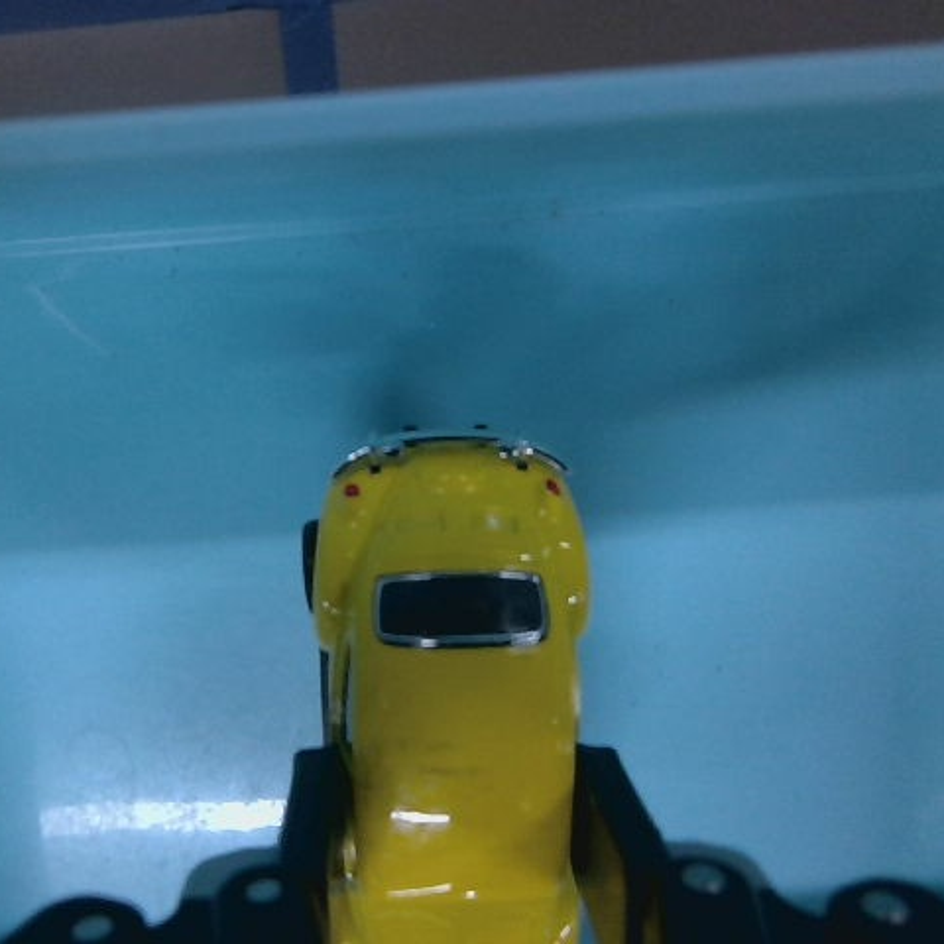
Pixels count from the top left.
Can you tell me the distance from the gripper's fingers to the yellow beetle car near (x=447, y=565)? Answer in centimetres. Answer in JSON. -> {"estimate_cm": 4.7}
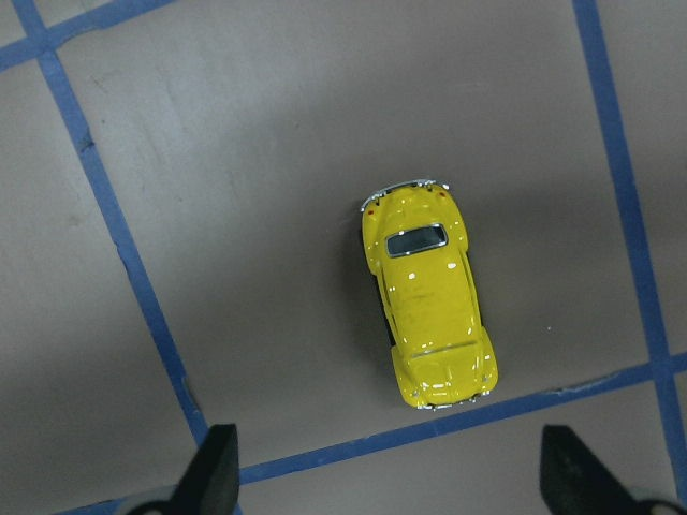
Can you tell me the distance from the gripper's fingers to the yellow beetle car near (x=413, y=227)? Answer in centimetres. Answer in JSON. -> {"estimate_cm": 9.1}
